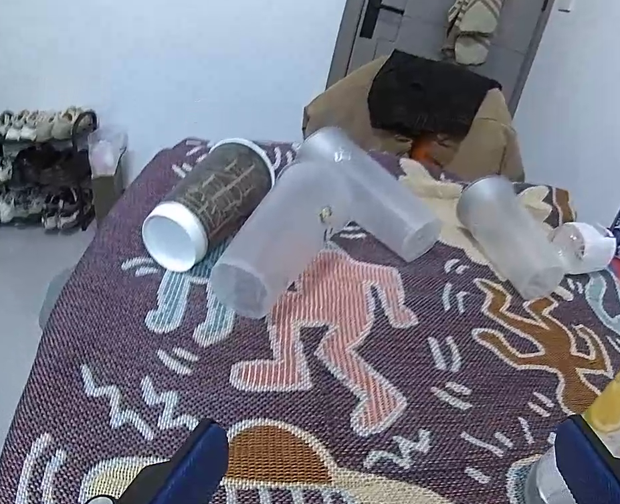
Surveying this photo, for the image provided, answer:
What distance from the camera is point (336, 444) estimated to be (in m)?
0.237

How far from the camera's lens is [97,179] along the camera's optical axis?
65.34 inches

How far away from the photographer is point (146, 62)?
1541mm

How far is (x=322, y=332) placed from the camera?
1.056 feet

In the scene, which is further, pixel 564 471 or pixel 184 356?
pixel 184 356

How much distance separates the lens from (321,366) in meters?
0.292

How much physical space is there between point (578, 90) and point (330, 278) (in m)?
1.506

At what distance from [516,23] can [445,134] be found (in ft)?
3.452

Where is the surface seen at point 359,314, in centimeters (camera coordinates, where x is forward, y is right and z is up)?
(34.7, 4.2, -5.3)

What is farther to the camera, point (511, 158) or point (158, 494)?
point (511, 158)

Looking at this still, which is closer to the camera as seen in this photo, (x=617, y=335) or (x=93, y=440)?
(x=93, y=440)

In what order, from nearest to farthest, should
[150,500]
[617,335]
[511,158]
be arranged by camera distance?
[150,500] < [617,335] < [511,158]

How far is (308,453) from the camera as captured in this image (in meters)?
0.229

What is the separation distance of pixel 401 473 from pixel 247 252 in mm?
192

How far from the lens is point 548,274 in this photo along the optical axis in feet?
1.251

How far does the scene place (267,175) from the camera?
1.386 feet

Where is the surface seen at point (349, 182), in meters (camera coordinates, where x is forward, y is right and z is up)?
(0.456, 0.042, 0.078)

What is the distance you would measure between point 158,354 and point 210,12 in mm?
1619

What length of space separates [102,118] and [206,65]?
0.530m

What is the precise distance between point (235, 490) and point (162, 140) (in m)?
1.795

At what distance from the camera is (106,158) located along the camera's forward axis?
1644 millimetres

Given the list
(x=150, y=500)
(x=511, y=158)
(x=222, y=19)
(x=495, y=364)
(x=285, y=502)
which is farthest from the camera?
(x=222, y=19)

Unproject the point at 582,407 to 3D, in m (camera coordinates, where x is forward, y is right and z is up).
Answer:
(0.277, 0.231, -0.130)
